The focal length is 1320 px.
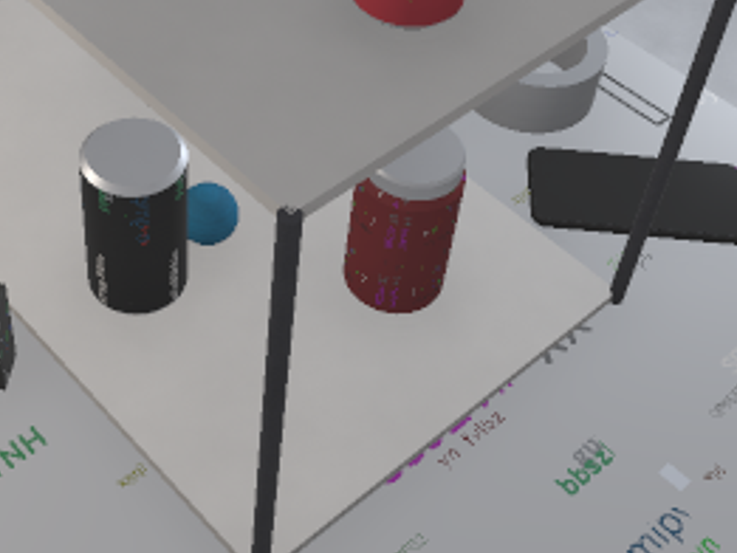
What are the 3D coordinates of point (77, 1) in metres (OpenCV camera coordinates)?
(-0.133, -0.126, 0.589)

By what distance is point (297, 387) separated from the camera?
83.6 cm

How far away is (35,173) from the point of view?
0.926 meters

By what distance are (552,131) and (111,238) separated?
37.7 centimetres

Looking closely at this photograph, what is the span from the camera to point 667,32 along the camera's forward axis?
248.2 centimetres

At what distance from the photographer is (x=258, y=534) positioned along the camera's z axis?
2.320 ft

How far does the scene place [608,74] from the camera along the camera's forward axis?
1.065 meters

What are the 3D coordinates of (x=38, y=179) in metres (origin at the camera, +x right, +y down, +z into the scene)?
(-0.235, -0.068, 0.922)

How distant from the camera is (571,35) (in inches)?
23.89

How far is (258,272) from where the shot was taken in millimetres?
890

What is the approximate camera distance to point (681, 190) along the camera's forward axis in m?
0.979

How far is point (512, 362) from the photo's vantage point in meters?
0.866

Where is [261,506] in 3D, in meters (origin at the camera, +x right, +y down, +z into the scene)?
(-0.055, 0.116, 0.684)
